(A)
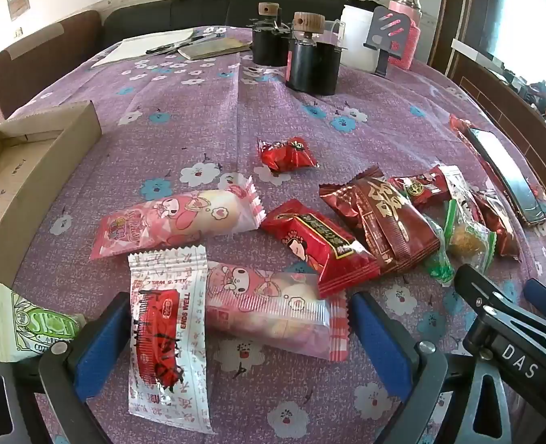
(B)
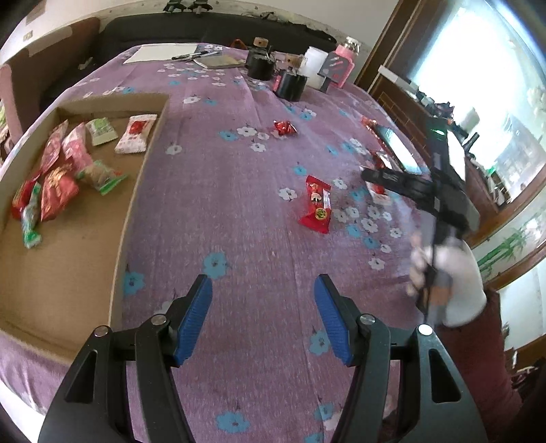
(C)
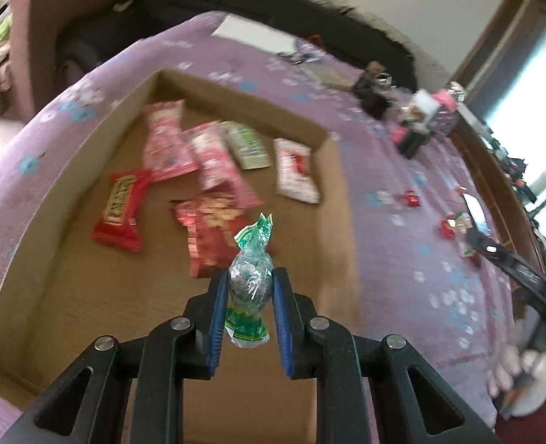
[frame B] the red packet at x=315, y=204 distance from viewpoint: 22 cm
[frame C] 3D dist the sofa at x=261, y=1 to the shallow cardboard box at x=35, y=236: 155 cm
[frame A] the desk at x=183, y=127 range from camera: 19 cm
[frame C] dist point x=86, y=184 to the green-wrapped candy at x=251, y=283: 14 cm
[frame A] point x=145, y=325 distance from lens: 8 cm
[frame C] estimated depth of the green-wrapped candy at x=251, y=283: 11 cm
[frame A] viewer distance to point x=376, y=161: 18 cm
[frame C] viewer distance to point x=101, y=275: 13 cm
